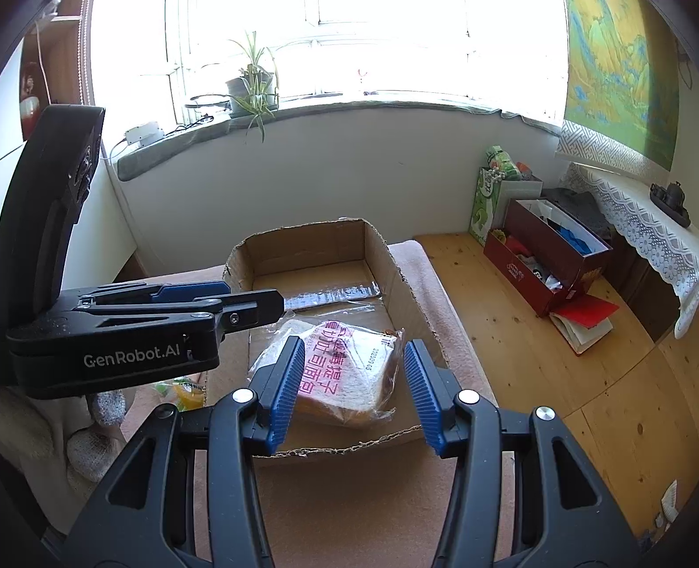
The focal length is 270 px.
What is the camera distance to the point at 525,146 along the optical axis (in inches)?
26.62

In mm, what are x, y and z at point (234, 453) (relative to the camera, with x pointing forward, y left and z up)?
(54, 29, -43)

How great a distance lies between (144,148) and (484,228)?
108.0cm

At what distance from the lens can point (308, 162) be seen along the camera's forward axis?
671 millimetres

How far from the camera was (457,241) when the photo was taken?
846 mm

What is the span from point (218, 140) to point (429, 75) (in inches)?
47.60

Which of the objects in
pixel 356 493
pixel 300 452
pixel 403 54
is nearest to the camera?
pixel 300 452

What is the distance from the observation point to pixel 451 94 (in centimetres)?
118.2

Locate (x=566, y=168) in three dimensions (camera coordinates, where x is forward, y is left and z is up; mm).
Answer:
(723, -841, 440)

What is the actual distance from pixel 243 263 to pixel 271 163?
452mm

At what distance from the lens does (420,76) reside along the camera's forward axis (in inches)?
43.70

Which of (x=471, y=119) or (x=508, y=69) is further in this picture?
(x=508, y=69)

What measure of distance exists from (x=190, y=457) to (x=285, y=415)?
0.124 feet

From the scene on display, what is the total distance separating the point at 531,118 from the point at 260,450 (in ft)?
3.30

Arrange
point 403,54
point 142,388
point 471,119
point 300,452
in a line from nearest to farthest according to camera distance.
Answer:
point 300,452
point 142,388
point 471,119
point 403,54

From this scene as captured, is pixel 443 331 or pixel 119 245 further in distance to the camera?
pixel 119 245

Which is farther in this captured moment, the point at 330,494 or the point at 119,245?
the point at 119,245

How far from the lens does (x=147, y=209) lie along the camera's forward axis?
0.65m

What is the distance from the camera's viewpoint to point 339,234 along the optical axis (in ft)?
1.12

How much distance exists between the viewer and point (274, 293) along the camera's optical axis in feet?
0.47

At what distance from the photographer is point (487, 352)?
20.65 inches

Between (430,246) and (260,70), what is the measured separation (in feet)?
2.32

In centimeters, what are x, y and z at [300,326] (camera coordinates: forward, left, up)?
(24.2, 4.5, -3.9)
